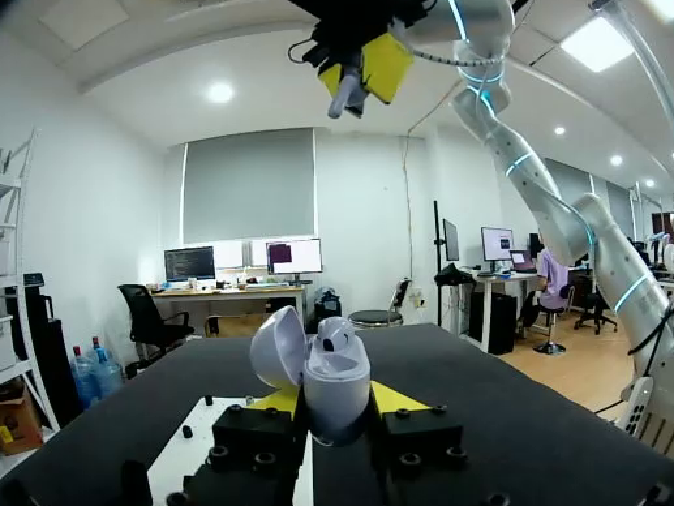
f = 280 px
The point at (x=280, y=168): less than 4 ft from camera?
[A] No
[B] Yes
[A] No
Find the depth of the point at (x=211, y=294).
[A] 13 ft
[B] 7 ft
[B] 7 ft
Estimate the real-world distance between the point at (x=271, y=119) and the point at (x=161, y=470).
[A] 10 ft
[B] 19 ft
[A] 10 ft
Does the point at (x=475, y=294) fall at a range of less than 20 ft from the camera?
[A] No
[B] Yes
[B] Yes
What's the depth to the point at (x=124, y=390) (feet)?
1 ft
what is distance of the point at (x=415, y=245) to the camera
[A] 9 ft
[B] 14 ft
[A] 9 ft
